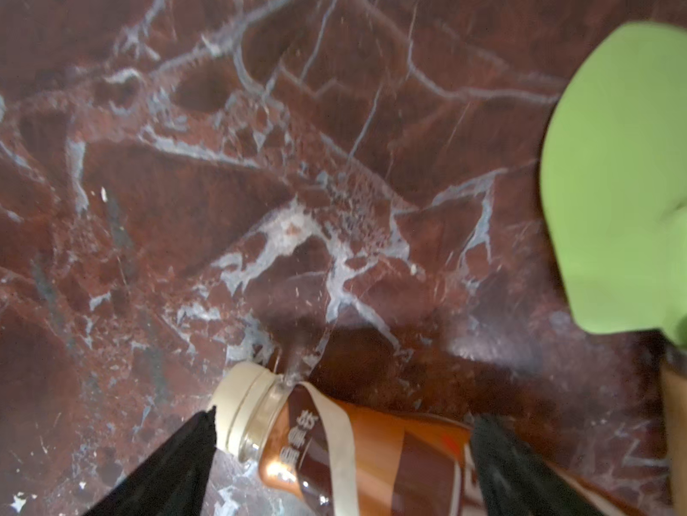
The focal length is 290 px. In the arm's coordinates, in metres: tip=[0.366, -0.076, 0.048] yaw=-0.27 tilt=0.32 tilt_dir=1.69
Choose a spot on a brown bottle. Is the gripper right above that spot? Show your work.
Brown bottle: at (361, 455)
Where the gripper would land: (352, 363)
Offset right in the picture: about 0.006 m
Offset up in the picture: about -0.013 m
Picture right, in the arm's axes = (cos(yaw), sin(yaw)) = (cos(-0.27), sin(-0.27)) = (0.964, -0.267)
Picture up, in the arm's axes = (-sin(yaw), cos(yaw)) = (0.267, 0.964)
Move = offset right * picture right + offset up * picture up = 0.006 * (0.964, -0.267) + (-0.013) * (0.267, 0.964) = (0.002, -0.014) m
Target = tip + move = (0.366, -0.076) + (0.002, -0.014) = (0.368, -0.090) m
Distance to move = sqrt(0.002^2 + (-0.014)^2) = 0.014 m
Lined up (within 0.02 m)? 0.014 < 0.02, so yes
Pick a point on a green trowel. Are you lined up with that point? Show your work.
Green trowel: at (651, 178)
Where the gripper would land: (352, 363)
Offset right in the picture: about 0.101 m
Offset up in the picture: about 0.076 m
Picture right, in the arm's axes = (cos(yaw), sin(yaw)) = (cos(-0.27), sin(-0.27)) = (0.964, -0.267)
Picture up, in the arm's axes = (-sin(yaw), cos(yaw)) = (0.267, 0.964)
Move = offset right * picture right + offset up * picture up = 0.101 * (0.964, -0.267) + 0.076 * (0.267, 0.964) = (0.118, 0.046) m
Target = tip + move = (0.366, -0.076) + (0.118, 0.046) = (0.484, -0.030) m
Distance to move = sqrt(0.118^2 + 0.046^2) = 0.127 m
Lined up (within 0.02 m)? 0.127 >= 0.02, so no
